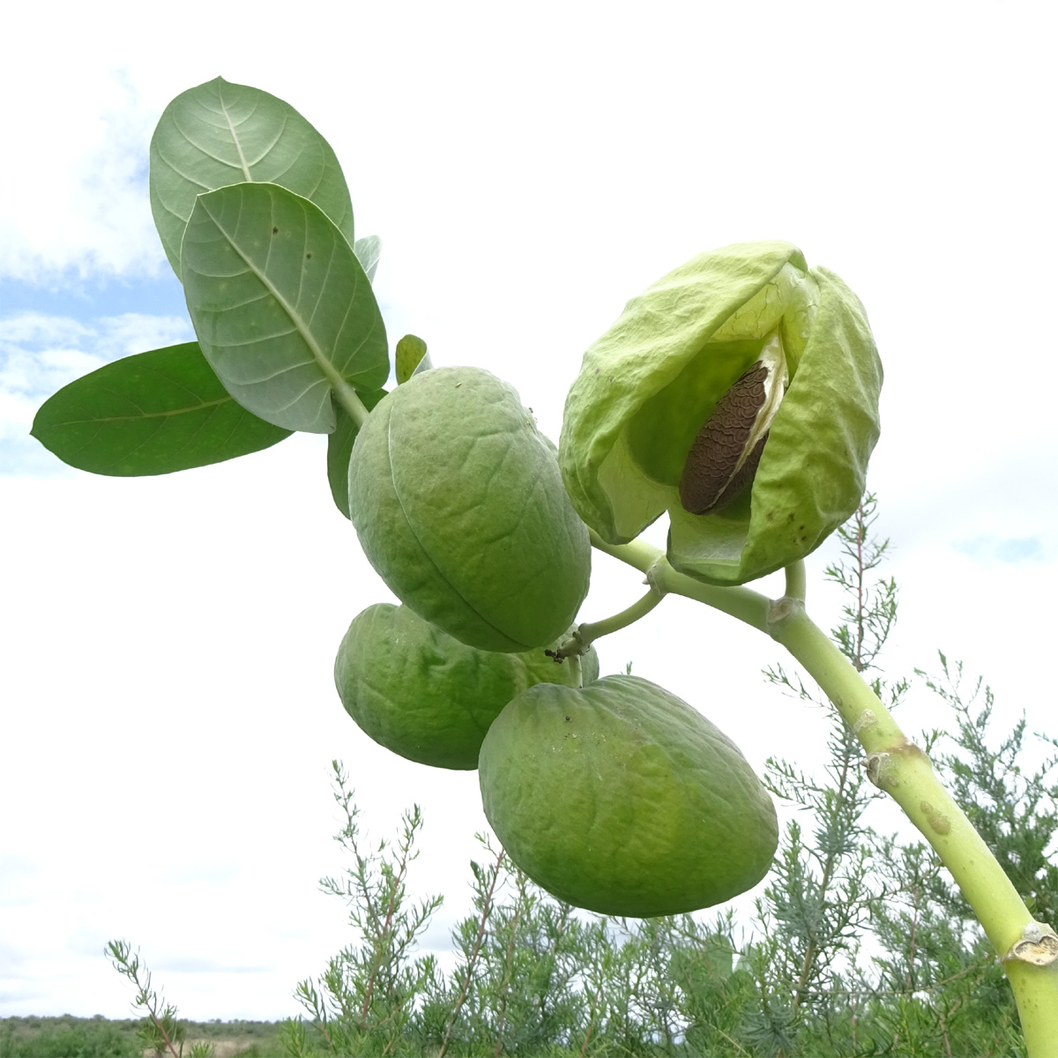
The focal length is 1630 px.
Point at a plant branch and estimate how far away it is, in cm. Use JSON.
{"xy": [688, 584], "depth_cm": 48.4}
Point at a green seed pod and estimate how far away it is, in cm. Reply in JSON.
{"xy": [726, 413], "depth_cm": 45.4}
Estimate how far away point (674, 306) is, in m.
0.437
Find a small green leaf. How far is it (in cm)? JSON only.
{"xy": [149, 416], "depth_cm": 59.7}
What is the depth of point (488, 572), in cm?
46.2
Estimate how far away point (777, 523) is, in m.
0.421
